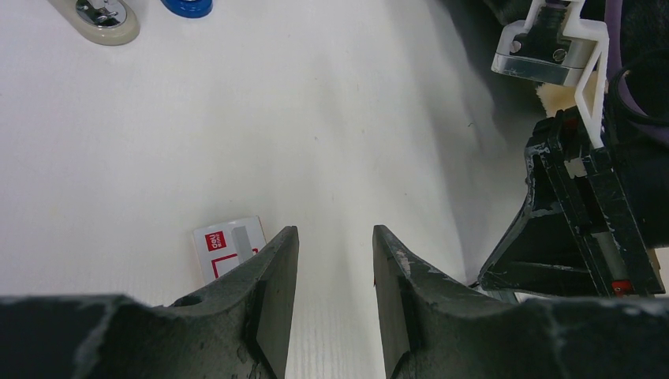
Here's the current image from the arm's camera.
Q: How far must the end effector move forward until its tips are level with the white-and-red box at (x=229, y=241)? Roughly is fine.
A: 0.02 m
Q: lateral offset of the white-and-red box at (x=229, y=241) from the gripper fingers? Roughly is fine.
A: 0.06 m left
